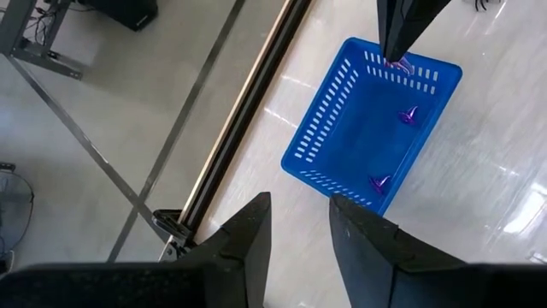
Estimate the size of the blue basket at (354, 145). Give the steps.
Actual span ≈ 14.8 cm
Edges: (329, 196), (397, 68)
Span in the image = √((397 − 329)² + (196 − 68)²) = 145 px
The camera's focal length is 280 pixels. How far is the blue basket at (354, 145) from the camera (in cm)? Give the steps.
Depth = focal length × actual span / span in the image = 280 × 14.8 / 145 = 28.6 cm
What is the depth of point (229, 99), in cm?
151.2
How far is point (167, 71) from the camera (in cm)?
181.4
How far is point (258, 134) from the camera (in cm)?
38.7
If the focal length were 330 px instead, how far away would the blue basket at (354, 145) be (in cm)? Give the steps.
Depth = focal length × actual span / span in the image = 330 × 14.8 / 145 = 33.7 cm
